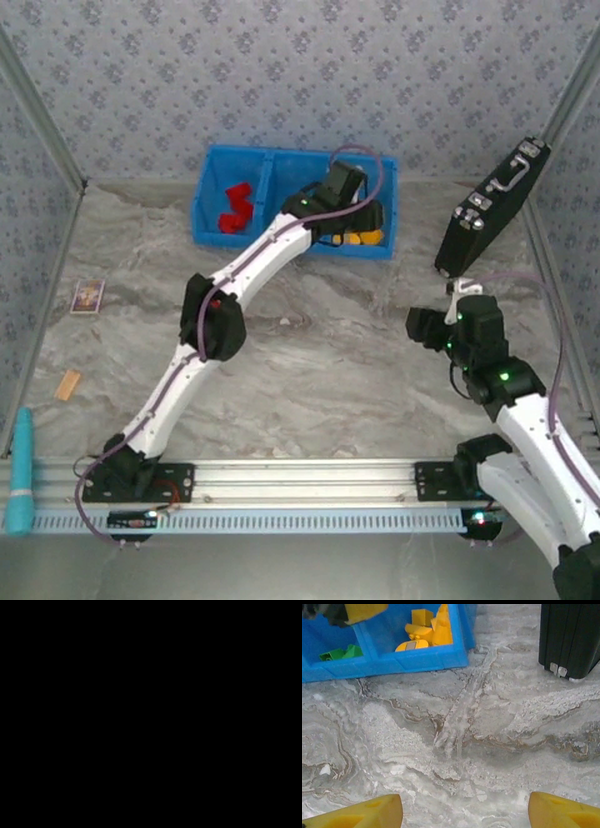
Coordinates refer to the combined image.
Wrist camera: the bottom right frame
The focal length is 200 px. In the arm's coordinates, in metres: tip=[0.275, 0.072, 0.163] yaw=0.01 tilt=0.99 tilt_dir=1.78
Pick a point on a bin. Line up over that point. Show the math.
Bin: pixel (422, 658)
Going straight down, the gripper lands at: (504, 824)
Offset right in the image ~ -0.091 m
Offset up in the image ~ 0.226 m
Image right, in the arm's axes = (cos(yaw), sin(yaw)) = (cos(0.01), sin(0.01)) = (1.000, 0.010)
Image up, in the arm's axes = (-sin(yaw), cos(yaw)) = (-0.010, 1.000)
Move = offset right * image right + offset up * image up = -0.091 * (1.000, 0.010) + 0.226 * (-0.010, 1.000) = (-0.093, 0.225) m
Goal = tip + move = (0.275, 0.072) + (-0.093, 0.225) = (0.182, 0.297) m
Length of the move = sqrt((-0.093)**2 + 0.225**2) = 0.243 m
Lined up before the move (within 0.02 m)? 0.243 >= 0.02, so no
